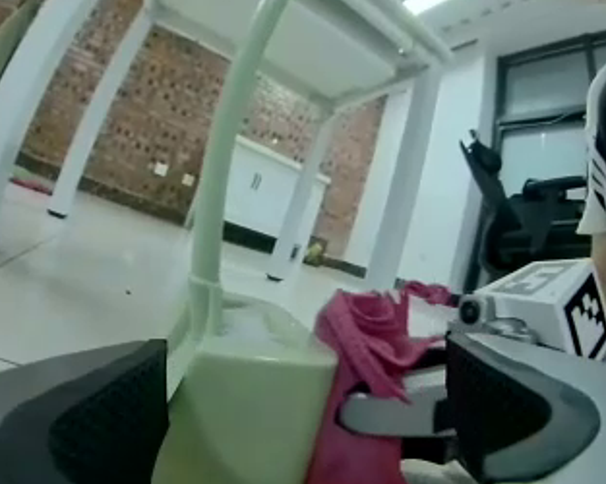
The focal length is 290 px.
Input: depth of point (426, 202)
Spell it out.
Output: two hundred sixty-one centimetres
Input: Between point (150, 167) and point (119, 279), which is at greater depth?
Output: point (150, 167)
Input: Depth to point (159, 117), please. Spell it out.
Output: two hundred seventeen centimetres
